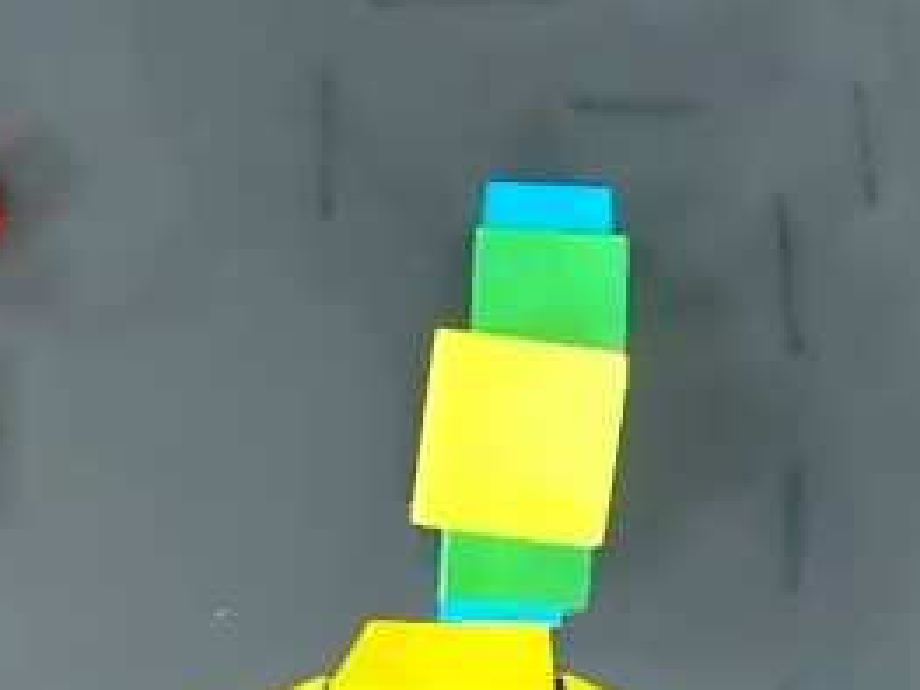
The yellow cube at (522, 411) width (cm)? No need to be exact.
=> 3 cm.
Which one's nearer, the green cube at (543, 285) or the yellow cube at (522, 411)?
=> The yellow cube.
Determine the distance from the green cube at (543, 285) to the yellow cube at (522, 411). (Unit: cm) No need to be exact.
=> 4 cm.
